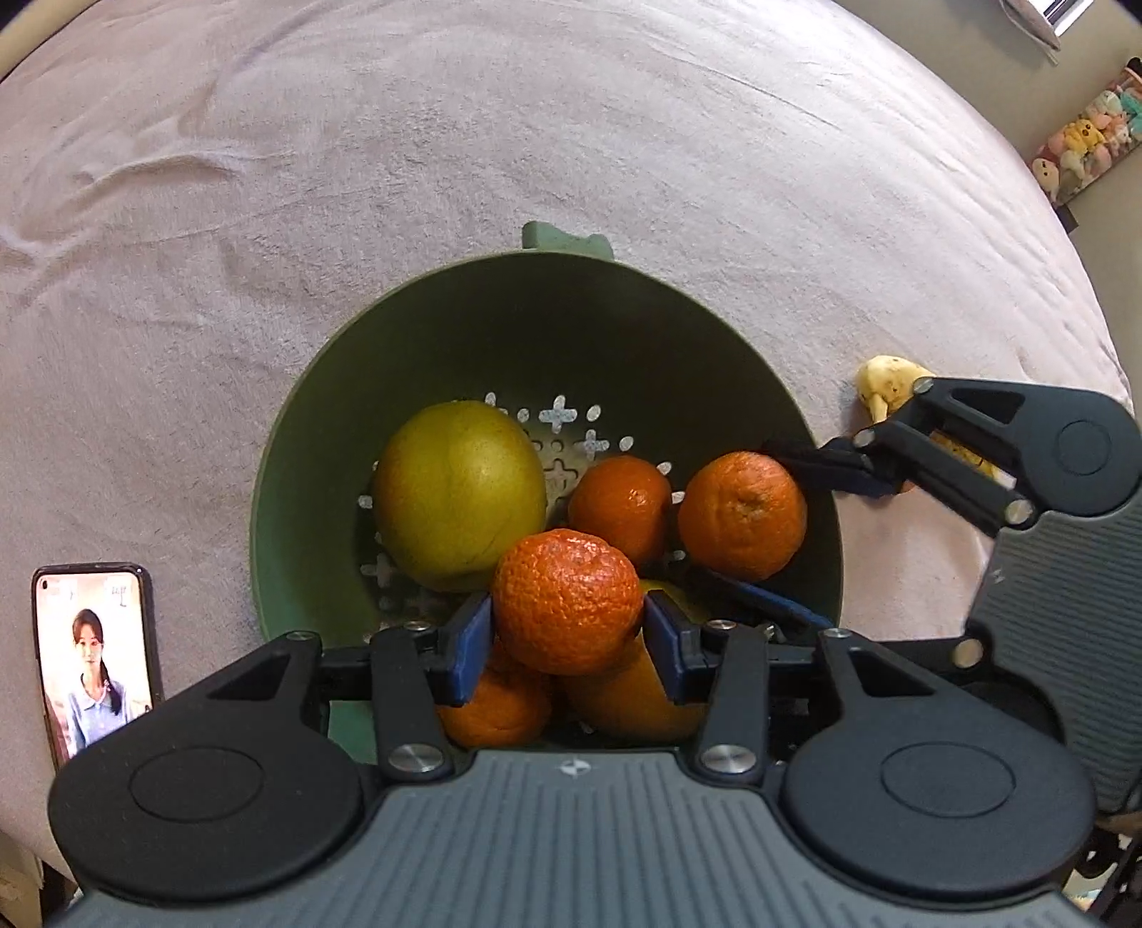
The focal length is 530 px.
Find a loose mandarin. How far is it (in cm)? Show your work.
Pixel: (618, 504)
Opposite edges: (582, 478), (667, 529)
Size in pixels = sqrt((667 - 582)^2 + (529 - 478)^2) = 99 px
Real size: about 3.8 cm
Depth = focal length * real size / size in pixels = 530 * 3.8 / 99 = 20.3 cm
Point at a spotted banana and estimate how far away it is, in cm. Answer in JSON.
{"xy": [886, 386], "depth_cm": 28.2}
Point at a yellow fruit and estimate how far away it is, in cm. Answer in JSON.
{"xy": [629, 693], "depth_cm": 15.5}
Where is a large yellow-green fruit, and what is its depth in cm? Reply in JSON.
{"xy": [457, 493], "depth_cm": 16.1}
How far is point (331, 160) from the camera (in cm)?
25.3
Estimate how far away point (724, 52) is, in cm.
44.0
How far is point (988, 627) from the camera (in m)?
0.09
